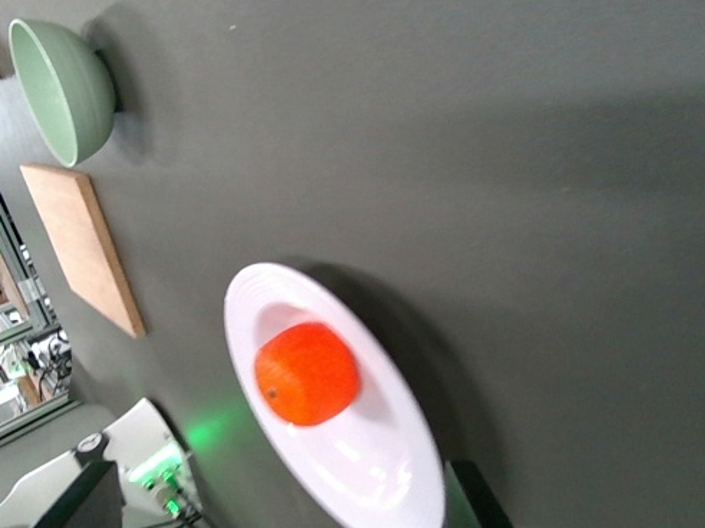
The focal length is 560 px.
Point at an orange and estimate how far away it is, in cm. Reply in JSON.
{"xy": [306, 368], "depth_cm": 34.7}
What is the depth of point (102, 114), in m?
0.493
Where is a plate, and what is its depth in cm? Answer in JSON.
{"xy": [366, 464], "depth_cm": 40.1}
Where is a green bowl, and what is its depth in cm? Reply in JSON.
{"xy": [66, 81], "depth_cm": 45.8}
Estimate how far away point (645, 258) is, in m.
0.199
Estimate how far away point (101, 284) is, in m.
0.804
